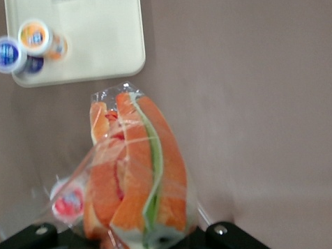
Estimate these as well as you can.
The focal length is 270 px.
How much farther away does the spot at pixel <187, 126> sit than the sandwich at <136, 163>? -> 15.7 inches
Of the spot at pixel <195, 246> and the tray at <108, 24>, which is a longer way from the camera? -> the tray at <108, 24>
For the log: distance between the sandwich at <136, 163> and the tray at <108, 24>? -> 17.8 inches
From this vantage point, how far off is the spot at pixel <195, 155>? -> 20.6 inches
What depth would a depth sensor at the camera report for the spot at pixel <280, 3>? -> 19.6 inches
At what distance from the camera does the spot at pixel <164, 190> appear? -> 4.3 inches
